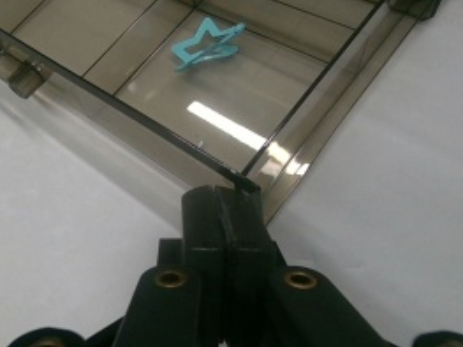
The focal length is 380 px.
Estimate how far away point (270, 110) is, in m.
0.14
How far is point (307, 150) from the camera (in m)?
0.13
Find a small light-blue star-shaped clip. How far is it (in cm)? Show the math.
Location: (217, 50)
Endpoints: (173, 50), (243, 29)
Apparent span = sqrt((243 - 173)^2 + (50 - 29)^2) = 73 px
Physical span: about 3.0 cm
Depth = focal length * physical span / apparent span = 380 * 3.0 / 73 = 15.6 cm
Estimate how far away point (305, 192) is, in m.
0.12
